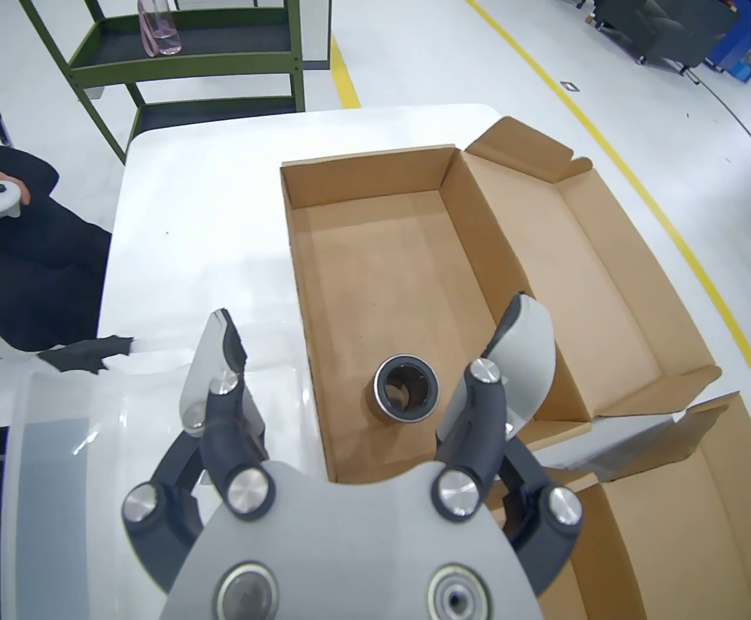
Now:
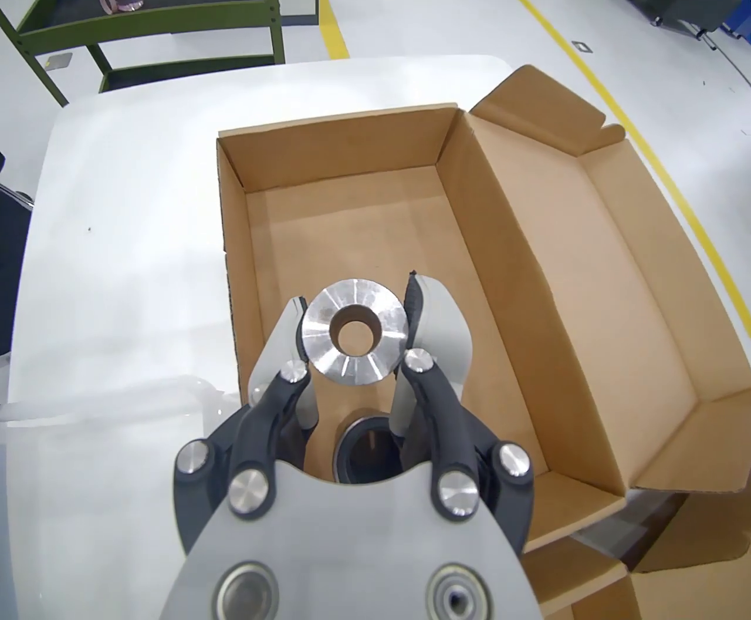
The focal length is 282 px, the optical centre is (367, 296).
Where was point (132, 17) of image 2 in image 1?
[172, 61]
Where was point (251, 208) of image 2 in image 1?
[297, 220]
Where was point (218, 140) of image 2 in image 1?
[281, 168]
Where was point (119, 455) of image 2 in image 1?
hidden
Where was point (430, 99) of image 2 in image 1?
[434, 139]
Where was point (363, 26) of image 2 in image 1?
[370, 71]
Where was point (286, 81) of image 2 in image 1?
[316, 124]
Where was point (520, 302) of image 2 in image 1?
[506, 288]
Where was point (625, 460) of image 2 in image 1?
[589, 398]
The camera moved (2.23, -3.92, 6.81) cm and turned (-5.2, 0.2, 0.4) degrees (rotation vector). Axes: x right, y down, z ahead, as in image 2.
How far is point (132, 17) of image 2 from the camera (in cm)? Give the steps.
Same point in image 1: (172, 61)
Lens distortion: too large to triangulate
Estimated depth ≈ 58.2 cm
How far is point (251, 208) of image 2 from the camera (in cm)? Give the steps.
Same point in image 1: (297, 220)
Lens distortion: small
Corrected for the turn = (297, 220) rotated by (5.2, -0.2, -0.4) degrees = (293, 192)
Parallax in x = 293 − 251 = 42 px
Pixels from centre = 293 − 367 = -74 px
Depth = (focal length × move right − pixels from centre × move ahead) ÷ parallax = (282 × 2.23 − (-74) × 6.81) ÷ 42 = (628.86 − (-503.94)) ÷ 42 = 1132.8 ÷ 42 = 27.0 cm
